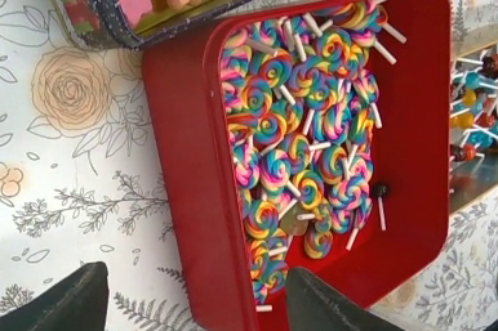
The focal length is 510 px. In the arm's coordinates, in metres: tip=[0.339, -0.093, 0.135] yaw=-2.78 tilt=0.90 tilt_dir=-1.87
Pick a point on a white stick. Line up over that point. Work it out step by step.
White stick: at (308, 23)
Spot straight below the gripper: (48, 211)
Offset right in the image ≈ 0.155 m
Offset up in the image ≈ 0.096 m
Image right, in the arm's axes = (cos(yaw), sin(yaw)) = (cos(-2.78), sin(-2.78)) = (-0.935, -0.354)
Image up, in the arm's axes = (-sin(yaw), cos(yaw)) = (0.354, -0.935)
Move = offset right × image right + offset up × image up = 0.155 × (-0.935, -0.354) + 0.096 × (0.354, -0.935) = (-0.111, -0.145) m
Goal = tip + move = (0.339, -0.093) + (-0.111, -0.145) = (0.228, -0.238) m
Length of the move = √((-0.111)² + (-0.145)²) = 0.183 m
Lined up before the move (within 0.02 m)? 0.183 ≥ 0.02, so no
